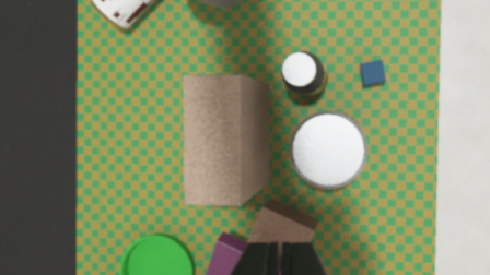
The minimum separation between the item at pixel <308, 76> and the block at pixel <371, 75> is 3.8 cm.
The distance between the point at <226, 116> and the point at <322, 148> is 9.7 cm.
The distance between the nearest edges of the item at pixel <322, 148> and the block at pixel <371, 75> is 3.8 cm.
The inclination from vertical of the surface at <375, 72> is 90°.
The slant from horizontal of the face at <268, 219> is 0°.
